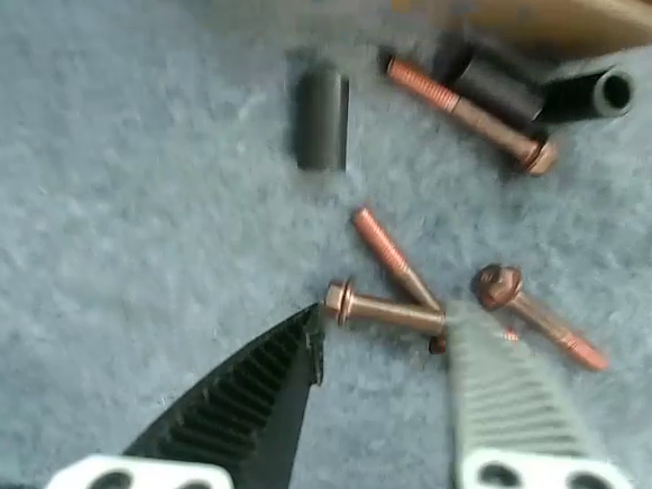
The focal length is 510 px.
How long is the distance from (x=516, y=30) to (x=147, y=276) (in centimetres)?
16.5

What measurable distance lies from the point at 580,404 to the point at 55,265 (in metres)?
0.225

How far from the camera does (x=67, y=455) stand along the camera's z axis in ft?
0.649

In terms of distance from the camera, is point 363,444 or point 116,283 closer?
point 116,283

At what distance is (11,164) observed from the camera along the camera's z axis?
0.181 metres

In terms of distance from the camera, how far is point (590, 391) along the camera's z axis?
0.225 metres

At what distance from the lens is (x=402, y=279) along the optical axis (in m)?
0.201

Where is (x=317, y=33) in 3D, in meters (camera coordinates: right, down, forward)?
(-0.003, -0.079, 0.190)

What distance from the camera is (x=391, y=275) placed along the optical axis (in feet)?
0.673

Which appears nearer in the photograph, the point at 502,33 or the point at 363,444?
the point at 502,33

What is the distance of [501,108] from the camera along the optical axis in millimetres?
189

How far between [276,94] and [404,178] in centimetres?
5.9

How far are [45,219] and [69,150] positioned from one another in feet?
0.086

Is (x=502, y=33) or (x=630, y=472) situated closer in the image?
(x=502, y=33)

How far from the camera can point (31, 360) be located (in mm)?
191

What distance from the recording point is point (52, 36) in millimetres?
178

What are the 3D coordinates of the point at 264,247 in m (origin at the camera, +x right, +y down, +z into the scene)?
(-0.024, 0.001, 0.197)

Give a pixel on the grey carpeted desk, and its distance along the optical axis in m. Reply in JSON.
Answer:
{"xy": [115, 202], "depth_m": 0.187}
